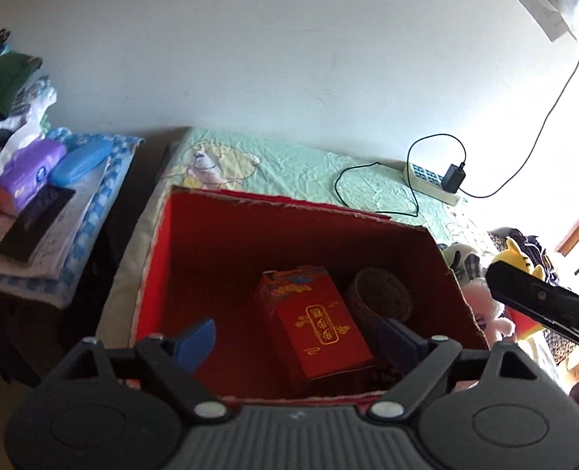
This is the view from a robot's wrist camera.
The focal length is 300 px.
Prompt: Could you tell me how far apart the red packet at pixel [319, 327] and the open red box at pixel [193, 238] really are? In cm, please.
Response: Looks like 16.1 cm.

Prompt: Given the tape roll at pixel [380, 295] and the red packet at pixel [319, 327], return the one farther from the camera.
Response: That would be the tape roll.

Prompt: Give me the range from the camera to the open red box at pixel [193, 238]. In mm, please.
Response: The depth is 312 mm.

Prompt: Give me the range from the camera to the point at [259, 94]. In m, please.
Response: Around 0.623 m.

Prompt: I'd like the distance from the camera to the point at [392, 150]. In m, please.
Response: Maybe 0.741 m.

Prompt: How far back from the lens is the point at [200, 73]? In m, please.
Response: 0.575 m or so.

